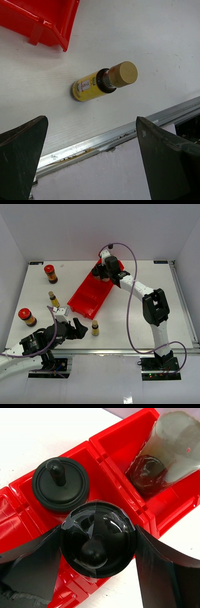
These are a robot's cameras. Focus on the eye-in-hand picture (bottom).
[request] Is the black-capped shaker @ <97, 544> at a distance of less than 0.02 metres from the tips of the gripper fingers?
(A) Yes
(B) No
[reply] B
